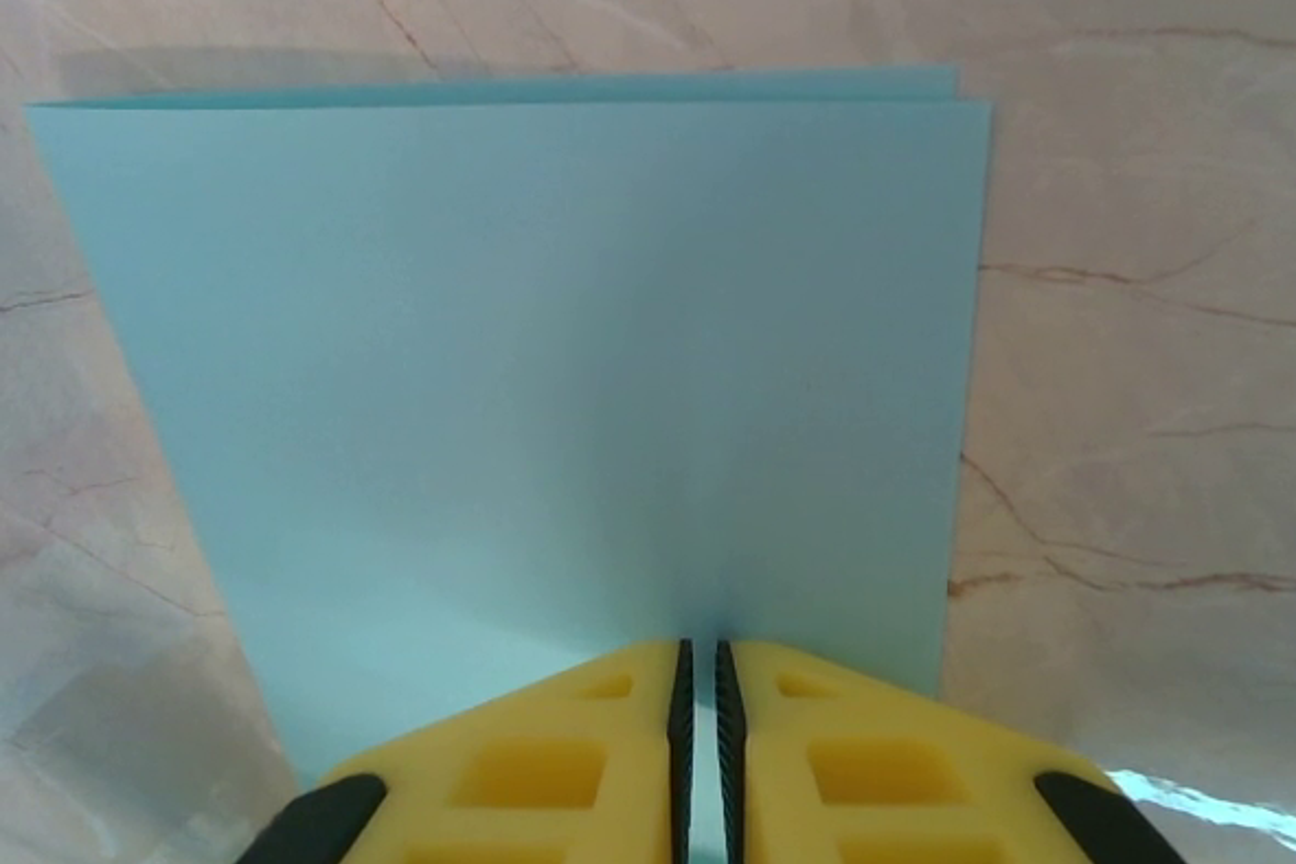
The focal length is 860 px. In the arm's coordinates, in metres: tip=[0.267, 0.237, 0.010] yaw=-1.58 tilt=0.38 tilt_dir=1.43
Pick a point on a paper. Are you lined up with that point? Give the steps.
Paper: pixel (523, 389)
Going straight down, the gripper lands at: (709, 675)
Error right in the picture ≈ -0.018 m
Error up in the picture ≈ 0.032 m
Picture right, in the arm's axes = (cos(yaw), sin(yaw)) = (cos(-1.58), sin(-1.58)) = (-0.009, -1.000)
Picture up, in the arm's axes = (-sin(yaw), cos(yaw)) = (1.000, -0.009)
Move = error right × picture right + error up × picture up = -0.018 × (-0.009, -1.000) + 0.032 × (1.000, -0.009) = (0.032, 0.018) m
Target = tip + move = (0.267, 0.237) + (0.032, 0.018) = (0.299, 0.255) m
Distance to move = √(0.032² + 0.018²) = 0.037 m
Lined up (within 0.02 m)? 0.037 ≥ 0.02, so no
